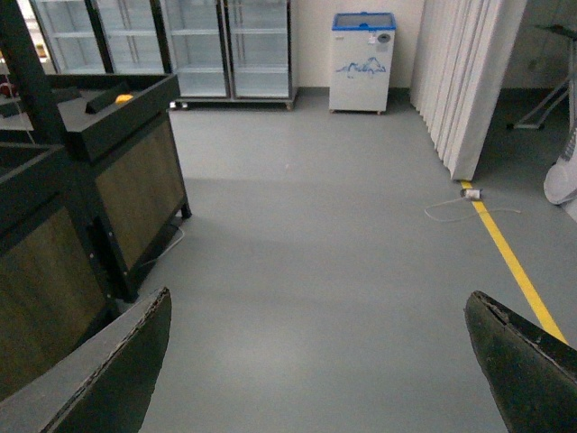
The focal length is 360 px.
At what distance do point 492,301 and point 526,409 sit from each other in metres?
0.024

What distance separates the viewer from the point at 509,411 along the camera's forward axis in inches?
3.28

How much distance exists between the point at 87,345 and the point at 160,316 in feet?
0.059

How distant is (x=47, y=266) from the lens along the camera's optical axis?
3.118 ft

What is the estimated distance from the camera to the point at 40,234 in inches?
36.39

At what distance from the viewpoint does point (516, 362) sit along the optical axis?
0.081m

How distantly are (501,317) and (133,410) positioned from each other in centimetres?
8.8

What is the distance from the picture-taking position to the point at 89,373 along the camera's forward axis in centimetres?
6.7

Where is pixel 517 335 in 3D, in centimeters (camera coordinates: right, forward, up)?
(5.2, 8.0, -2.6)

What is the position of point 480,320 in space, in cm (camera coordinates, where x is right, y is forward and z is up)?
(5.0, 9.3, -2.6)

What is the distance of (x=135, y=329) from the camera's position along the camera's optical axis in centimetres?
7.9

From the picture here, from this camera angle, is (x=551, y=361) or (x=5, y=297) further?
(x=5, y=297)

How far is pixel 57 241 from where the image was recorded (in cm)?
98.1

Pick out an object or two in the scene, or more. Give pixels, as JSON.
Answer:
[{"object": "blue-lidded chest freezer", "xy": [362, 61]}, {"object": "dark shelf stand", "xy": [109, 172]}]

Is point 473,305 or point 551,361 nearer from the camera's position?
point 551,361

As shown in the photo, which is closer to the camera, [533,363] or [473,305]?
[533,363]

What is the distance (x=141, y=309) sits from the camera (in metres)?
0.086

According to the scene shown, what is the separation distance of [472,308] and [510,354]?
17 mm
